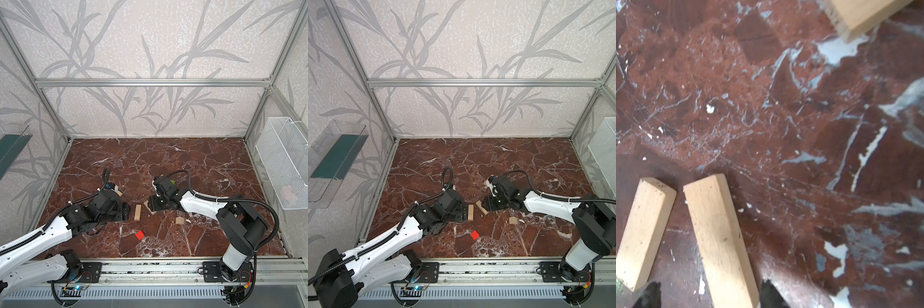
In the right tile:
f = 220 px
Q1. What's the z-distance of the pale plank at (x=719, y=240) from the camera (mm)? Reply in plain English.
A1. The pale plank at (x=719, y=240) sits 122mm from the camera.

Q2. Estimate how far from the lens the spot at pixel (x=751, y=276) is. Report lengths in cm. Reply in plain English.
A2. From where the picture was taken, the spot at pixel (x=751, y=276) is about 12.8cm away.

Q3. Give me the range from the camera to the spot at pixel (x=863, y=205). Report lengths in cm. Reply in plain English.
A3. Looking through the camera, the spot at pixel (x=863, y=205) is about 12.7cm away.

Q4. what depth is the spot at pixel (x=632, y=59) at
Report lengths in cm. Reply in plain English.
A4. From where the picture was taken, the spot at pixel (x=632, y=59) is about 15.8cm away.

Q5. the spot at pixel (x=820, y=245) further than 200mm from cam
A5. no

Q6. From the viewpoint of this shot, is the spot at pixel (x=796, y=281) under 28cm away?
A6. yes

